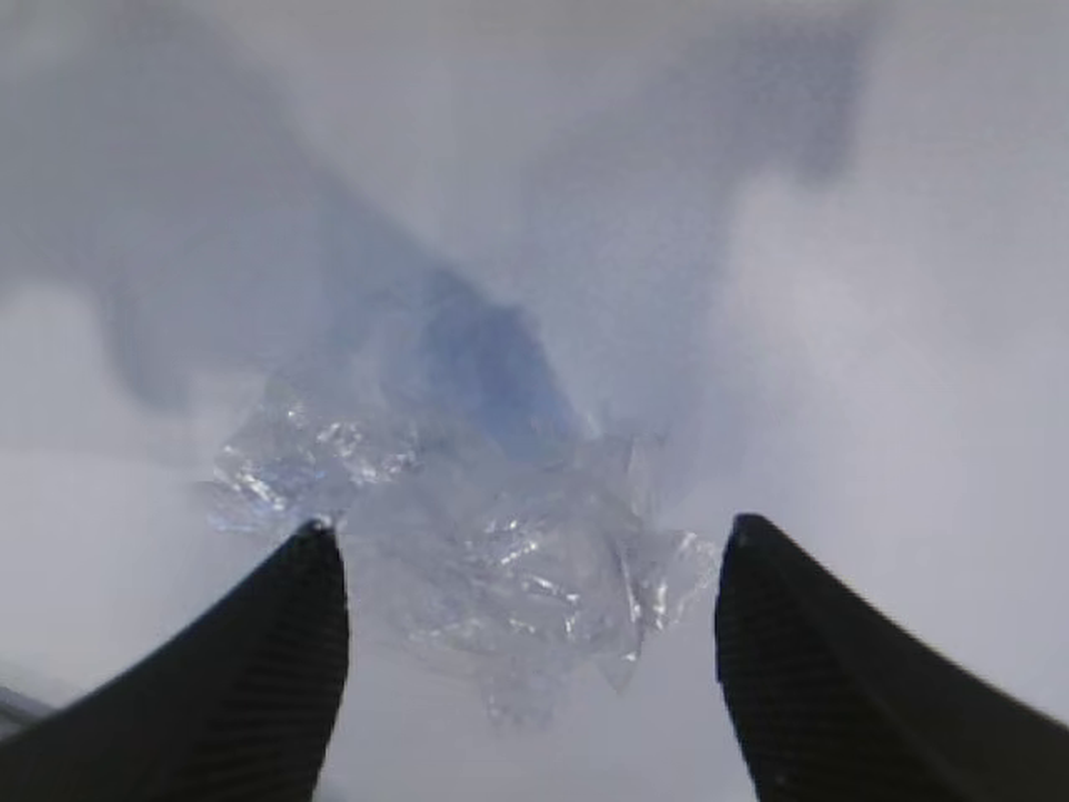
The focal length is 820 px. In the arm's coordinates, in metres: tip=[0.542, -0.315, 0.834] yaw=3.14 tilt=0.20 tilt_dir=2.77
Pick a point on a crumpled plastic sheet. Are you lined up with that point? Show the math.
Crumpled plastic sheet: pixel (476, 542)
Spot straight below the gripper: (486, 409)
Offset right in the picture ≈ -0.003 m
Offset up in the picture ≈ -0.030 m
Picture right, in the arm's axes = (cos(yaw), sin(yaw)) = (cos(3.14), sin(3.14)) = (-1.000, 0.002)
Picture up, in the arm's axes = (-sin(yaw), cos(yaw)) = (-0.002, -1.000)
Move = offset right × picture right + offset up × picture up = -0.003 × (-1.000, 0.002) + (-0.030) × (-0.002, -1.000) = (0.003, 0.030) m
Target = tip + move = (0.542, -0.315) + (0.003, 0.030) = (0.545, -0.285) m
Length of the move = √(0.003² + 0.030²) = 0.030 m
Lined up (within 0.02 m)? 0.030 ≥ 0.02, so no
